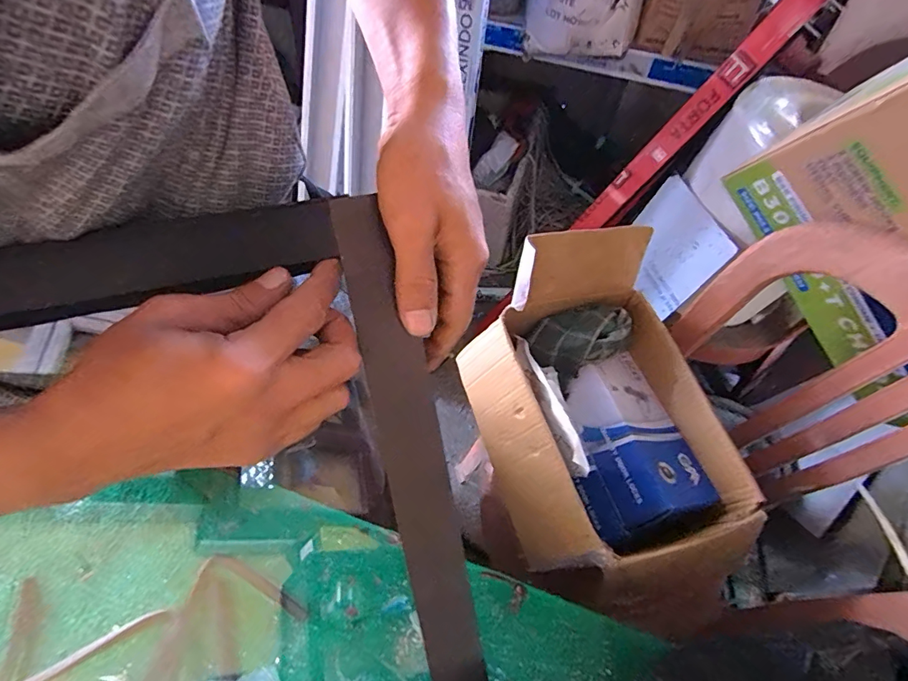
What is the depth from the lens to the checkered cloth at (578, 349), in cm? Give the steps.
Opposite edges: (541, 367), (622, 307)
Real span across the line of sight ≈ 14.1 cm
Span in the image = √((622 − 541)² + (367 − 307)²) = 101 px
Focal length ≈ 460 px
Distance = focal length × real span / span in the image = 460 × 14.1 / 101 = 64.2 cm
